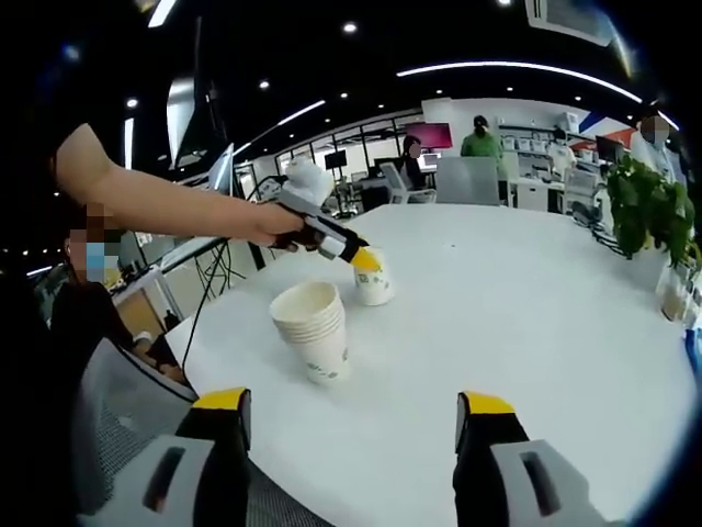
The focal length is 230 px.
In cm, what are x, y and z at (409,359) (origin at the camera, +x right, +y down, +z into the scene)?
(7.2, 9.8, 27.4)

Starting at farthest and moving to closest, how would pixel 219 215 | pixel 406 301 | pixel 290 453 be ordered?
1. pixel 406 301
2. pixel 219 215
3. pixel 290 453

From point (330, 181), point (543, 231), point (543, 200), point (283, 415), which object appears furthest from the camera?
point (543, 200)

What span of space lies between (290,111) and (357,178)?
2257mm

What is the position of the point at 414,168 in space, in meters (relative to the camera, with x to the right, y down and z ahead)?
(0.641, -1.172, 2.130)

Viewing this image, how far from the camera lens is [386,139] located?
15.931ft

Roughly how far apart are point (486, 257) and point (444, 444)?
0.44 metres

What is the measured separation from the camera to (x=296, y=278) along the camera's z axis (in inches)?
22.30

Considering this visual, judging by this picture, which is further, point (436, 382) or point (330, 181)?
point (330, 181)

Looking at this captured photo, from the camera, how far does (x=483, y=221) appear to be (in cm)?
73.2

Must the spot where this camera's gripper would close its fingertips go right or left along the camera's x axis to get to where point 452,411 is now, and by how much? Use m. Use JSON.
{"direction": "right", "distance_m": 0.091}

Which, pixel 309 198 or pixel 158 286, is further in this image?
pixel 158 286

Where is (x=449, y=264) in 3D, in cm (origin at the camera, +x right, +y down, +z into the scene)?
(21.6, -4.0, 48.2)

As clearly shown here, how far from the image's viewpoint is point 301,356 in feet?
0.75

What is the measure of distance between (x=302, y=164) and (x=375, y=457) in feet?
1.14

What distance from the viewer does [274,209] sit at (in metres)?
0.30

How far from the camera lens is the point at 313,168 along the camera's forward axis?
0.29m

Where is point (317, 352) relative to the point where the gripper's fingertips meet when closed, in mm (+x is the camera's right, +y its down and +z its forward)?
(-46, 16, 97)

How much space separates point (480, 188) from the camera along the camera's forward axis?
1277 millimetres

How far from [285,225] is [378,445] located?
0.29m

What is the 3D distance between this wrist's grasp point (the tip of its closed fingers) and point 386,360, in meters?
0.16

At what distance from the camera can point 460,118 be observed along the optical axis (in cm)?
341.4

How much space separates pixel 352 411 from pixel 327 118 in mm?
5965

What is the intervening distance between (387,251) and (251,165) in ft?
18.82

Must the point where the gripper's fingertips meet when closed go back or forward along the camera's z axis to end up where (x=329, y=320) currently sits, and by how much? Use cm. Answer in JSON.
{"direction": "forward", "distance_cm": 9.0}

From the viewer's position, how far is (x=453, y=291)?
1.265 feet

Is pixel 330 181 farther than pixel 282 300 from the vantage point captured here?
Yes
